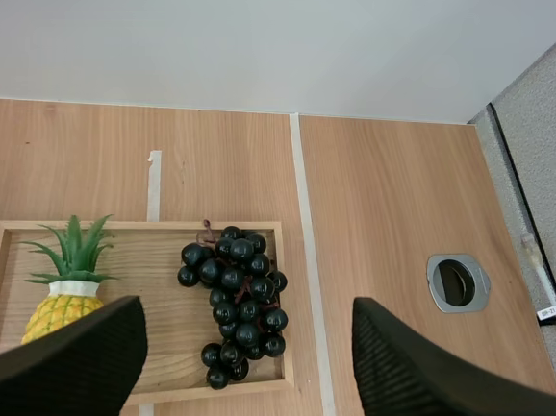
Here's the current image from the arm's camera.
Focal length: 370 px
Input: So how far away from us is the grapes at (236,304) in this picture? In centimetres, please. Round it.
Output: 33 centimetres
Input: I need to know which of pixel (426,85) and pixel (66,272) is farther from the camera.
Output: Pixel (426,85)
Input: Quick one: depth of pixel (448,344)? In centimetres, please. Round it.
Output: 40 centimetres
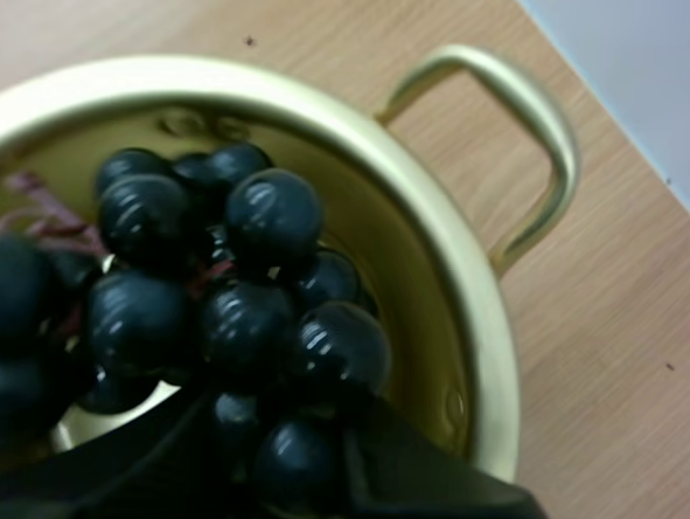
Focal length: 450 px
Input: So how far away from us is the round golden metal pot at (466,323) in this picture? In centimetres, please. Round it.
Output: 11 centimetres
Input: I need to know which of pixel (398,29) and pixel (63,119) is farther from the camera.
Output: Pixel (398,29)
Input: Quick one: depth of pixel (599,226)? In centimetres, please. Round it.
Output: 20 centimetres
